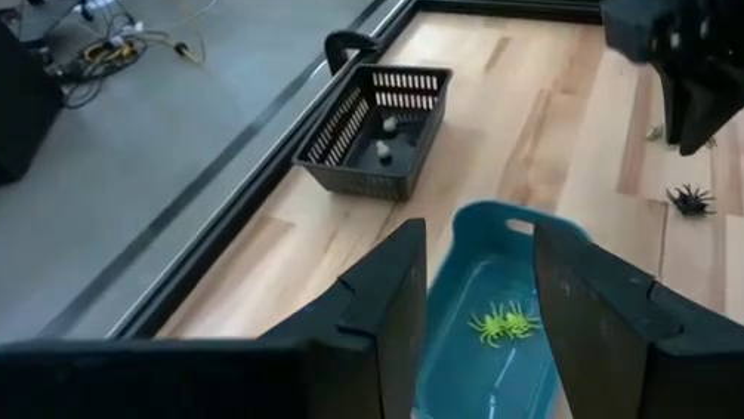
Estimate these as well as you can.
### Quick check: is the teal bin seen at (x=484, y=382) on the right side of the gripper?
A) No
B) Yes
B

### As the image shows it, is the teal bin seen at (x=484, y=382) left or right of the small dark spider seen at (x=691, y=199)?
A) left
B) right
A

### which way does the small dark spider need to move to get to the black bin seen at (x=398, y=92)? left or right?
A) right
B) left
B

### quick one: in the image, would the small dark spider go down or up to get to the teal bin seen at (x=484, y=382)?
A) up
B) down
B

